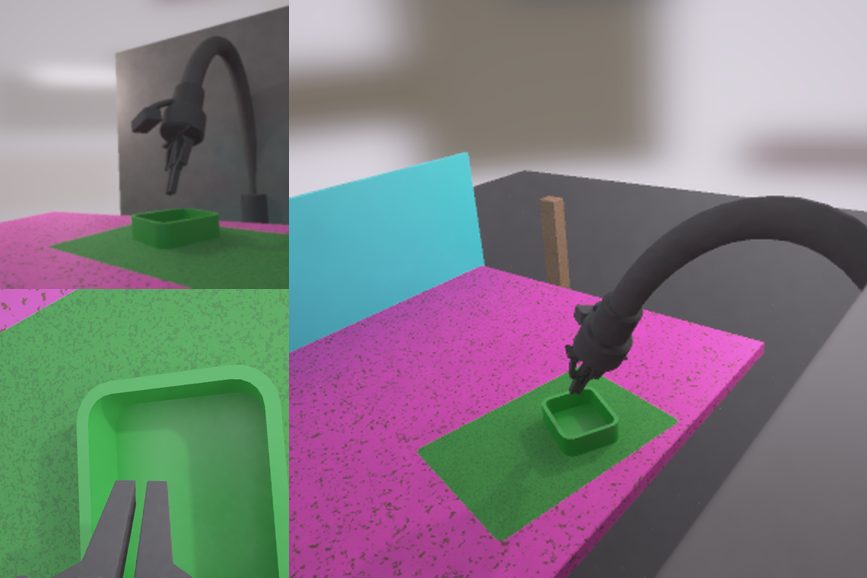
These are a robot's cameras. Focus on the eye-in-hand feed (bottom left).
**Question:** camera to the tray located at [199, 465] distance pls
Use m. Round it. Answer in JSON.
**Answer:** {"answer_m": 0.19}

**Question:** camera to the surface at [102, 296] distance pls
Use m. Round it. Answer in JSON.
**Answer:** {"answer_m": 0.22}

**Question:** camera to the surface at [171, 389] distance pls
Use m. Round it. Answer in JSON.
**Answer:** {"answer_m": 0.17}

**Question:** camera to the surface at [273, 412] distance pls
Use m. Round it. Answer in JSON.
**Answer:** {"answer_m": 0.14}

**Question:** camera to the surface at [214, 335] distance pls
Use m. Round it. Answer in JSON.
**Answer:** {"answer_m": 0.19}

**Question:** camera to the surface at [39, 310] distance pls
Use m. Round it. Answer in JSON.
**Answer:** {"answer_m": 0.24}

